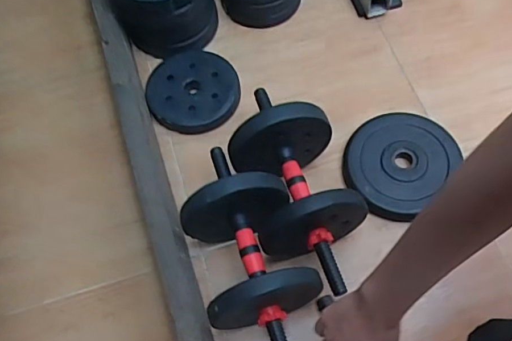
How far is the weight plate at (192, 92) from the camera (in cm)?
90.7
